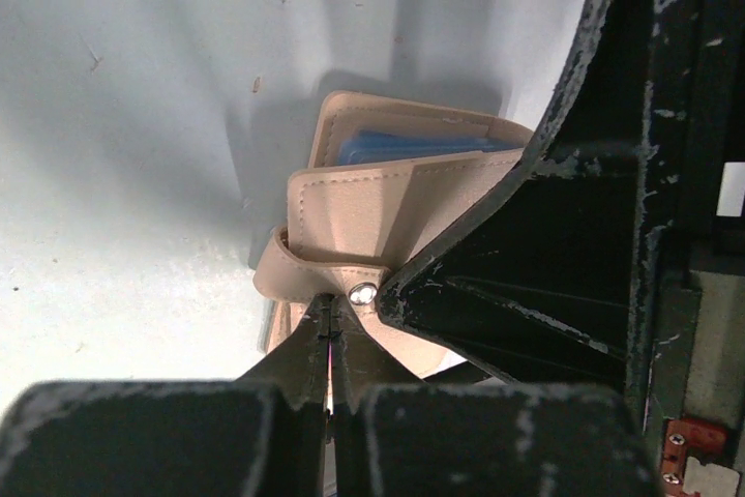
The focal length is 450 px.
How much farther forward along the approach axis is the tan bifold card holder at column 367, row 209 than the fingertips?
Something like 1.0 centimetres.
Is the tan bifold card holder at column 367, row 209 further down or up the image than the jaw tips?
In the image, the tan bifold card holder at column 367, row 209 appears further up.
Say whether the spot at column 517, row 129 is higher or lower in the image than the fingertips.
In the image, the spot at column 517, row 129 appears higher than the fingertips.
